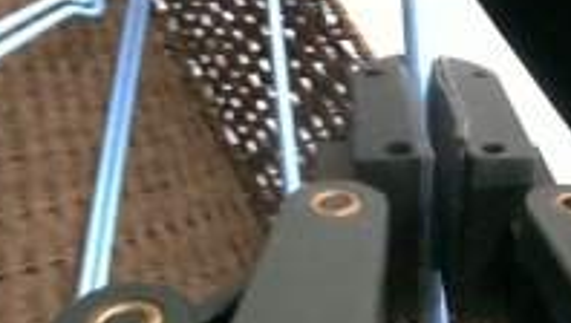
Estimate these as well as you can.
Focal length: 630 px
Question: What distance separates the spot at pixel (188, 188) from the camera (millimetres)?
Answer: 338 millimetres or so.

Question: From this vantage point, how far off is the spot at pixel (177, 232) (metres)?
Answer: It's 0.317 metres away.

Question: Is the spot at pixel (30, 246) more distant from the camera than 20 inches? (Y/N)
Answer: N

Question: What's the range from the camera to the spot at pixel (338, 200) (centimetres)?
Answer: Estimated at 7.9 centimetres.

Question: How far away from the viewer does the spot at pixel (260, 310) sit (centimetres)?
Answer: About 6.2 centimetres.

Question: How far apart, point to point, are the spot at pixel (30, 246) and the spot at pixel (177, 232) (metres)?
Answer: Roughly 0.067 metres in a straight line.

